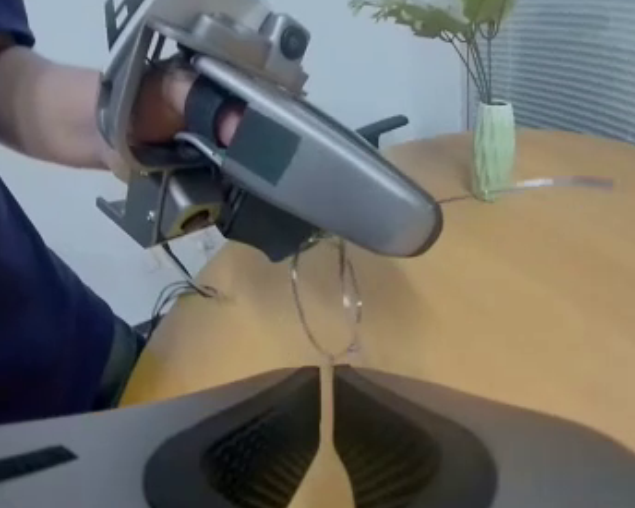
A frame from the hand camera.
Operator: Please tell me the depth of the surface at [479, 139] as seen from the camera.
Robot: 0.292 m
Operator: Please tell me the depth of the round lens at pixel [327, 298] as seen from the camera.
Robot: 0.289 m
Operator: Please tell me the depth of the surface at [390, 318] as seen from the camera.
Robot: 0.252 m
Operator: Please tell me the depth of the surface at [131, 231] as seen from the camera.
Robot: 0.140 m
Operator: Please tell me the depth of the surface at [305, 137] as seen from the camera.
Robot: 0.081 m
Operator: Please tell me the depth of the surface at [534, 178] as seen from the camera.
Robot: 0.352 m
